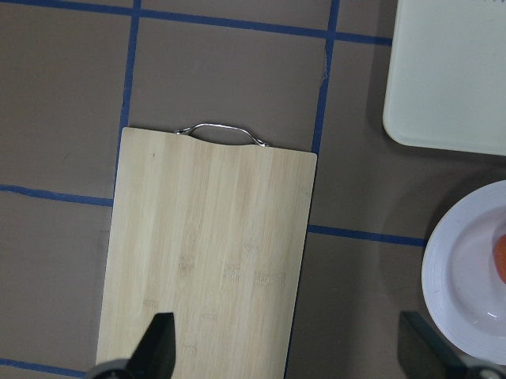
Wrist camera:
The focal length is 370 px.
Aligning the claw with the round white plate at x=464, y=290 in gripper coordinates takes 24.3cm to the right and 9.7cm down.
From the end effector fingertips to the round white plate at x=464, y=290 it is 38.5cm.
